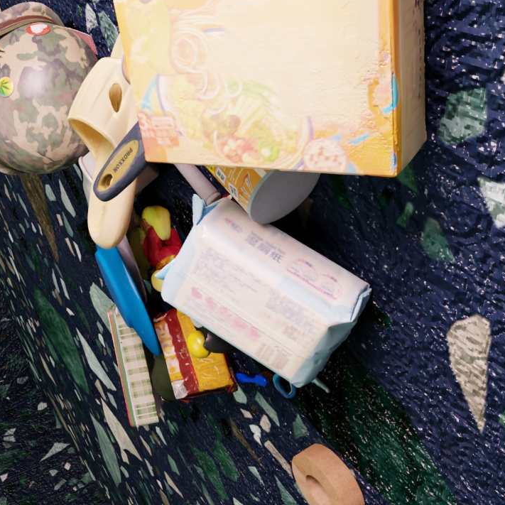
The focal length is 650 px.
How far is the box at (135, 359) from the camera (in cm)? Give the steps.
Opposite edges: (115, 306), (140, 426)
Real size ≈ 20.8 cm
Apparent size = √((140 - 115)² + (426 - 306)²) = 123 px
Distance from the camera = focal length · real size / apparent size = 650 · 20.8 / 123 = 109.9 cm
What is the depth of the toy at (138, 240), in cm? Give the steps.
Opposite edges: (132, 217), (148, 280)
Real size ≈ 9.8 cm
Apparent size = √((148 - 132)² + (280 - 217)²) = 65 px
Distance from the camera = focal length · real size / apparent size = 650 · 9.8 / 65 = 98.0 cm
